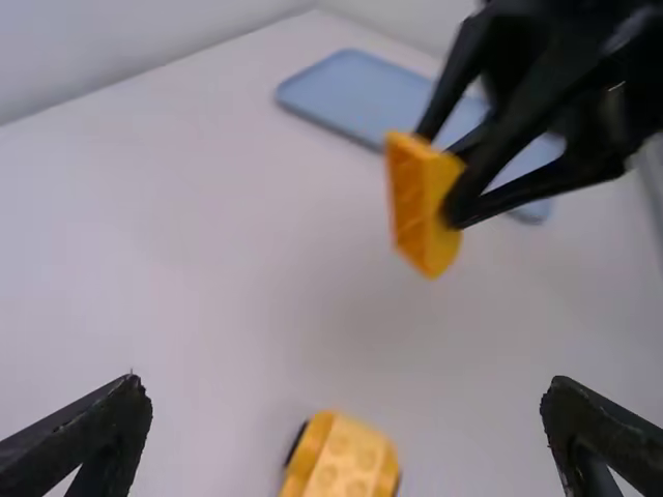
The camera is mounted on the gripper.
1. Say how much deeper point column 537, row 362 sits than point column 3, row 329.
(a) 8.6 cm
(b) 5.4 cm
(c) 3.4 cm
(d) 13.5 cm
(a)
2. Which is nearer to the camera, would you say: point column 145, row 304 or point column 585, row 333?
(a) point column 145, row 304
(b) point column 585, row 333
(a)
3. Estimate how far point column 186, row 119 lies from point column 585, row 333 in the physical scene.
(a) 23.3 cm
(b) 11.8 cm
(c) 46.0 cm
(d) 90.6 cm
(c)
4. Estimate the real-world distance between point column 3, row 329 and point column 145, row 304.
(a) 3.2 cm
(b) 8.0 cm
(c) 5.1 cm
(d) 2.0 cm
(b)
5. At what distance from the camera does point column 242, row 140 appear?
(a) 67.8 cm
(b) 29.0 cm
(c) 44.4 cm
(c)
6. Please estimate how far point column 537, row 362 lies from point column 134, row 130.
(a) 43.8 cm
(b) 30.0 cm
(a)
7. How far away does point column 186, row 119 sit from the point where this was shot?
(a) 210.3 cm
(b) 44.5 cm
(c) 96.8 cm
(d) 457.3 cm
(b)
8. What's the depth of point column 134, row 130 in this frame?
(a) 76.0 cm
(b) 41.0 cm
(b)
